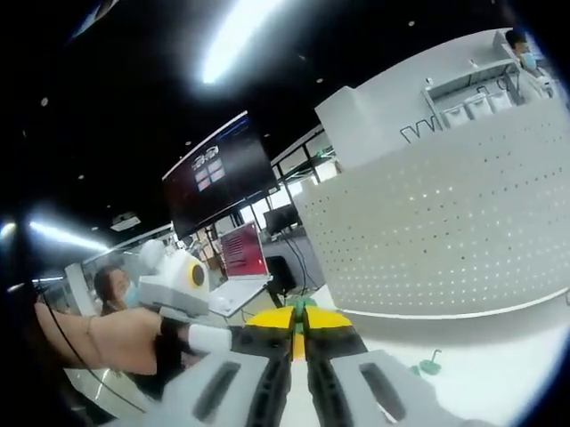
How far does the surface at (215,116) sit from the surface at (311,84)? 4.9 feet
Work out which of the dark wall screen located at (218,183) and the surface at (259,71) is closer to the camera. the dark wall screen located at (218,183)
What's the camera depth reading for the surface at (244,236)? 2.6 feet
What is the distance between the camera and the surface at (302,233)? 9.0 feet
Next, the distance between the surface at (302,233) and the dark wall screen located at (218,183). 6.9 feet
